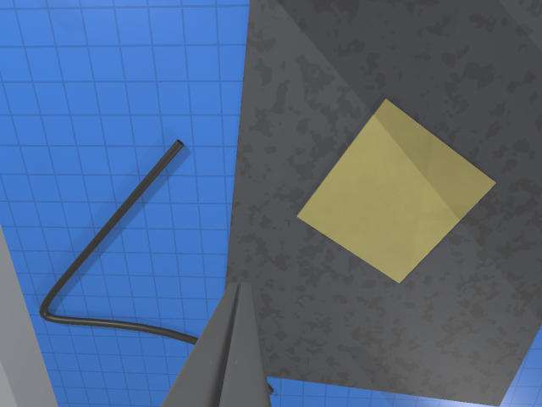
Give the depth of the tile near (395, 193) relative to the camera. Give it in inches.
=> 8.6 inches
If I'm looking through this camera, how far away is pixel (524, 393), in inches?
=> 10.9 inches
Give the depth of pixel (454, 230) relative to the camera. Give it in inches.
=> 8.9 inches
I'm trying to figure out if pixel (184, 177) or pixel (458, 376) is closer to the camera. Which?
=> pixel (184, 177)
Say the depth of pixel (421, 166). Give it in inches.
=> 8.3 inches
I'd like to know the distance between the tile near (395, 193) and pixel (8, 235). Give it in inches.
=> 12.6 inches
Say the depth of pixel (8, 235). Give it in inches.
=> 9.7 inches
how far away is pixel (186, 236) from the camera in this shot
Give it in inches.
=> 9.4 inches
